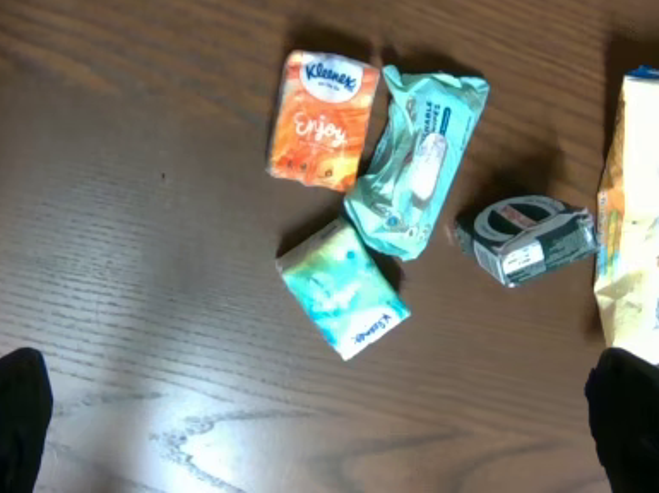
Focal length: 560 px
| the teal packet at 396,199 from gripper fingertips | 24.0 cm |
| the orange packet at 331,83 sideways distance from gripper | Right: 1.0 cm |
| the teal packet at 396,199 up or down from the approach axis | Down |
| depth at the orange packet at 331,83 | 31.3 cm |
